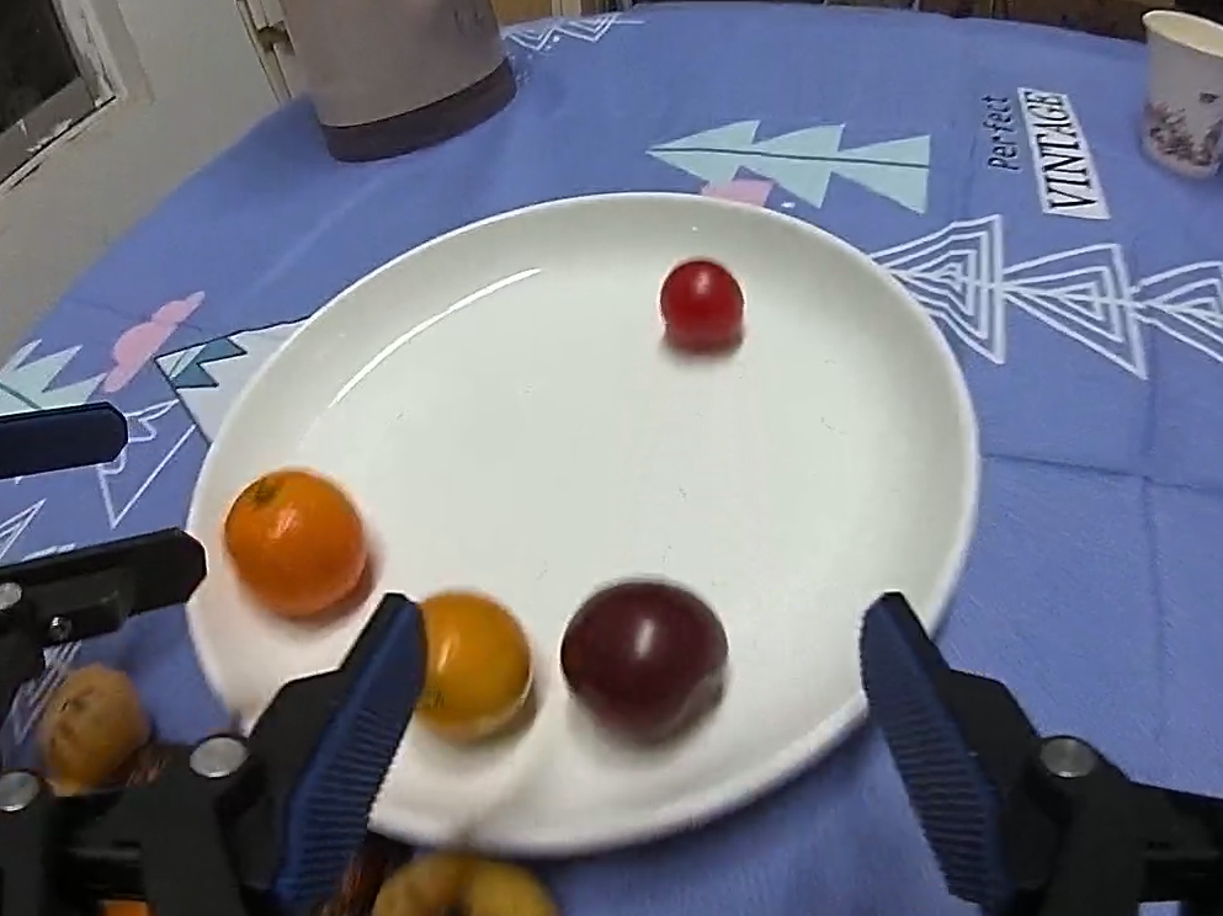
Could you figure out which of the red cherry tomato at pixel (702, 303) and the dark plum at pixel (645, 656) is farther away? the red cherry tomato
Could you tell me the width of the dark plum at pixel (645, 656)? 38 mm
Would a ruler show the red cherry tomato at pixel (702, 303) as wider than 20 mm? yes
Determine whether the paper cup at pixel (1196, 92) or the small orange fruit at pixel (476, 662) is closer to the camera. the small orange fruit
The white plate at pixel (528, 393) and the orange mandarin at pixel (296, 539): which one is nearer to the camera? the orange mandarin
